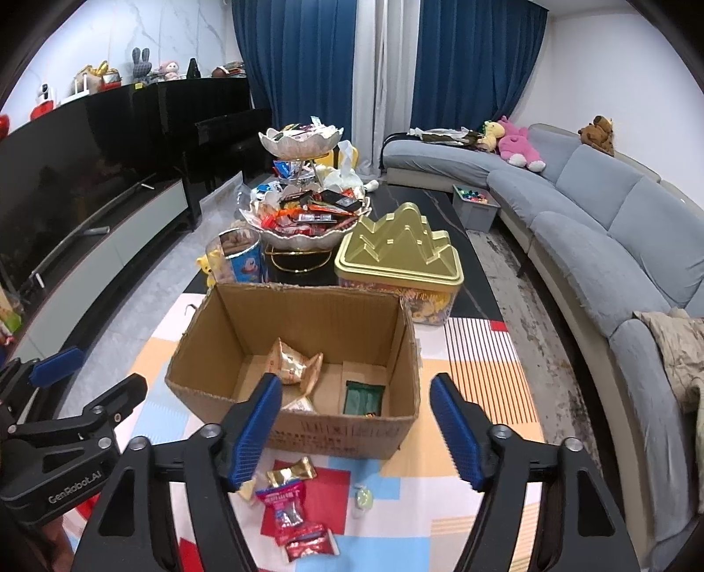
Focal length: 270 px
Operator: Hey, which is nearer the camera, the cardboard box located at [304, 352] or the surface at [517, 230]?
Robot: cardboard box located at [304, 352]
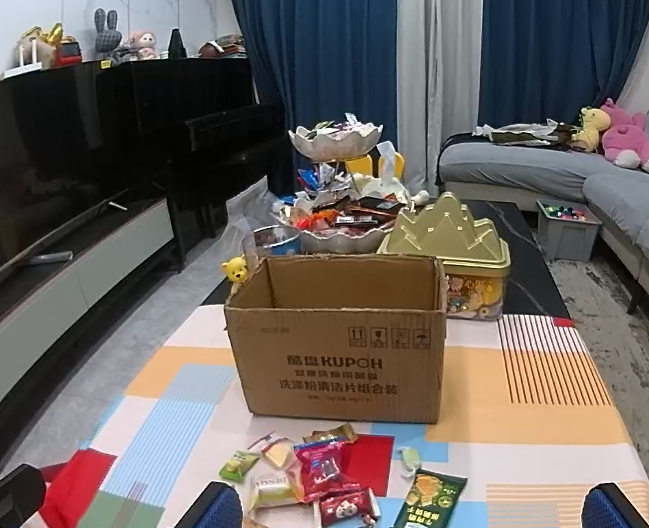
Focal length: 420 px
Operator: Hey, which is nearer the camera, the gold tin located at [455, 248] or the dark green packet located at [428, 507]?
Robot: dark green packet
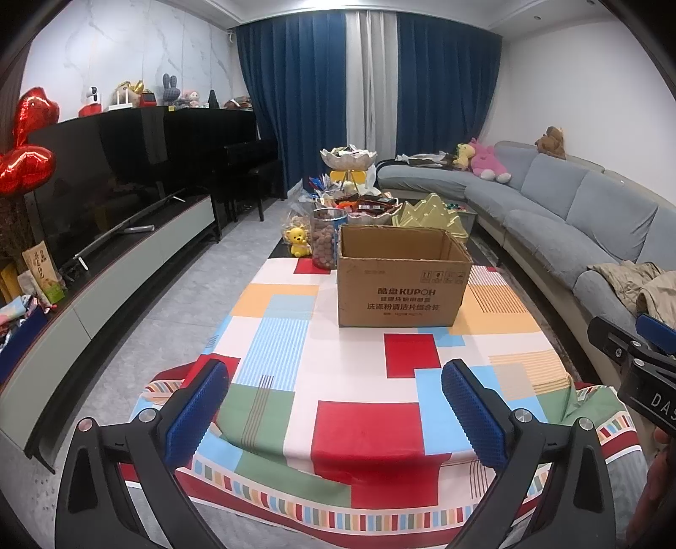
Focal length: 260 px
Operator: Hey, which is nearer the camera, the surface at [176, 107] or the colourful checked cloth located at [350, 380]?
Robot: colourful checked cloth located at [350, 380]
